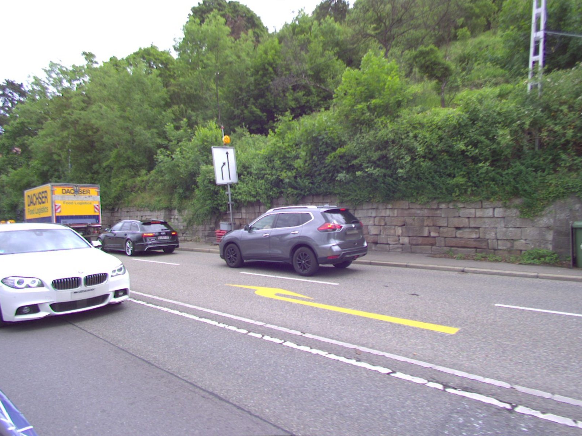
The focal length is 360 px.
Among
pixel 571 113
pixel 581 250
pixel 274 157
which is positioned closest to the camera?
pixel 581 250

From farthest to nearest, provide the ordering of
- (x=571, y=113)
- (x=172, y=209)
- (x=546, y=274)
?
(x=172, y=209), (x=571, y=113), (x=546, y=274)

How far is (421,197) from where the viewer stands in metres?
11.2

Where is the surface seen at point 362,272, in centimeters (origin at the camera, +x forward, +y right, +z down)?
(918, 180, 134)

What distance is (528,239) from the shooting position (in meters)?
9.57

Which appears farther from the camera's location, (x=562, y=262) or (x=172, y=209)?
(x=172, y=209)

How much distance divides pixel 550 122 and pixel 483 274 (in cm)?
439

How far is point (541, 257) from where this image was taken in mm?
9371

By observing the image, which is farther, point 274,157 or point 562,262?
point 274,157

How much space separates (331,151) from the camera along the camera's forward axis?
13091 millimetres

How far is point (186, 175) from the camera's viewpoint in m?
19.7

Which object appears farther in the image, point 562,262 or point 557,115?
point 557,115

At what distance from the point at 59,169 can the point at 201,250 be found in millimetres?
26867

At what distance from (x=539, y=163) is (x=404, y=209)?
12.1 feet

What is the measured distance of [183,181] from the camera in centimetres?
2109

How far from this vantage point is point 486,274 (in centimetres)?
846

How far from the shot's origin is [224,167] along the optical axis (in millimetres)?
16061

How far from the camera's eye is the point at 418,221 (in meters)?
11.3

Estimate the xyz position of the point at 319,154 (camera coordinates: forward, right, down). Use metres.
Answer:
(13.47, 1.05, -2.31)

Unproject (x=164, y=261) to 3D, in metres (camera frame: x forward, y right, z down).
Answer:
(12.73, -4.46, 1.50)

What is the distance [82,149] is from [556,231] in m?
30.3

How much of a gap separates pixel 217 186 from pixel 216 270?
25.8 ft

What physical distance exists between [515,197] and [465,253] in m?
1.94
